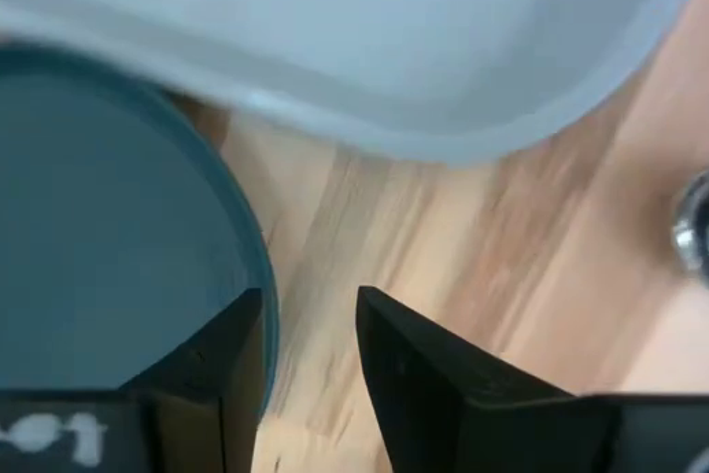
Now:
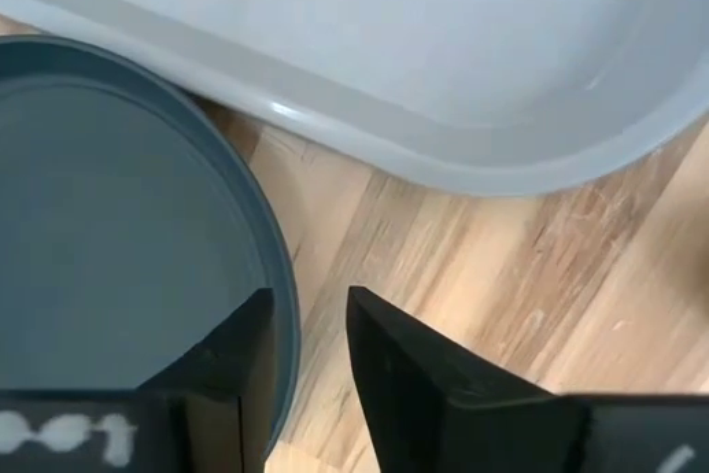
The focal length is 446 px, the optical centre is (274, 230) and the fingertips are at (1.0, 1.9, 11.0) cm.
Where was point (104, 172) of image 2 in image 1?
[85, 170]
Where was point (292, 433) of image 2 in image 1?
[281, 407]
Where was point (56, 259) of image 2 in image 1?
[42, 256]
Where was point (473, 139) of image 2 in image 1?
[432, 108]
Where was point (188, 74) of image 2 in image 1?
[168, 74]
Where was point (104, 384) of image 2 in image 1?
[89, 382]
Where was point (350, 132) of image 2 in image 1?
[322, 116]
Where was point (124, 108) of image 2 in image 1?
[102, 109]
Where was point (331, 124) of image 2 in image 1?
[304, 110]
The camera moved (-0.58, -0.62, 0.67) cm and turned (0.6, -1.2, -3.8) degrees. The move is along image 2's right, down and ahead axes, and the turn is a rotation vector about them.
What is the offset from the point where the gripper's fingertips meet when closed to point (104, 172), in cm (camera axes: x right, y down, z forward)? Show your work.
Same point in image 1: (85, 170)
Lens distortion: small
Corrected for the turn = (85, 170) rotated by (-0.6, 1.2, 3.8) degrees = (100, 163)
Parallax in y = 163 - 172 = -9 px, too small to triangulate
Depth by eye ≈ 16.5 cm
Right of the camera = (x - centre x) * depth / focal length = (104 - 274) * 16.5 / 446 = -6.3 cm
Down from the camera = (y - centre y) * depth / focal length = (172 - 230) * 16.5 / 446 = -2.1 cm
Offset = (right, down, depth) - fingertips = (-6.3, -2.1, 16.5) - (1.0, 1.9, 11.0) = (-7.3, -4.0, 5.5) cm
Between the fingers? no
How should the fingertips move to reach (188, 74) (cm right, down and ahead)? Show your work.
Same point in image 1: (168, 74)
Lens distortion: small
Corrected for the turn = (168, 74) rotated by (-0.6, 1.2, 3.8) degrees = (188, 74)
Parallax in x = 188 - 188 = 0 px, too small to triangulate
Depth by eye ≈ 14.6 cm
Right of the camera = (x - centre x) * depth / focal length = (188 - 274) * 14.6 / 446 = -2.8 cm
Down from the camera = (y - centre y) * depth / focal length = (74 - 230) * 14.6 / 446 = -5.1 cm
Offset = (right, down, depth) - fingertips = (-2.8, -5.1, 14.6) - (1.0, 1.9, 11.0) = (-3.8, -7.0, 3.6) cm
Between the fingers? no
